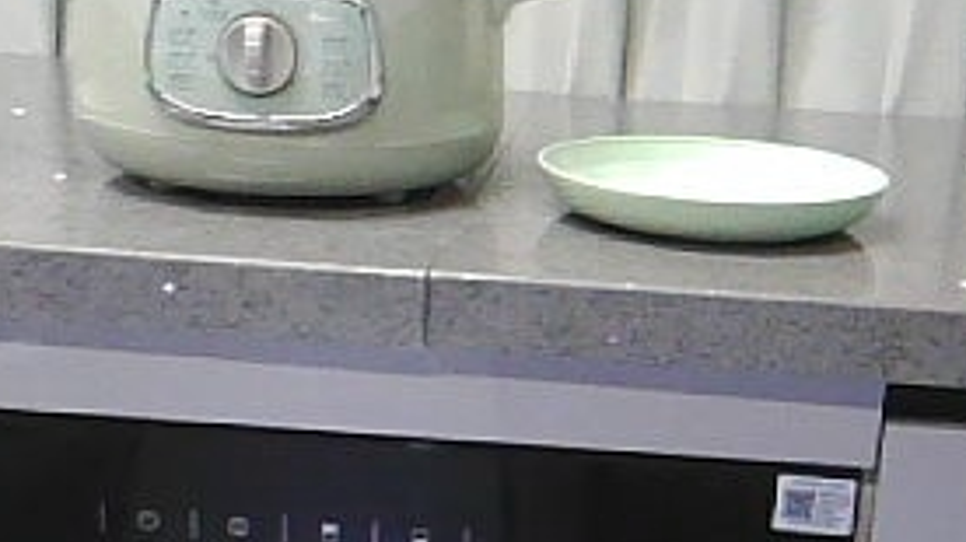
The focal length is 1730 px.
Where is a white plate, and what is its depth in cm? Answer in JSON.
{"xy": [684, 166], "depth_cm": 105.5}
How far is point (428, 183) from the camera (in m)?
0.969
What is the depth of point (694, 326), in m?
0.832
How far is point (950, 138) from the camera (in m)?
1.302
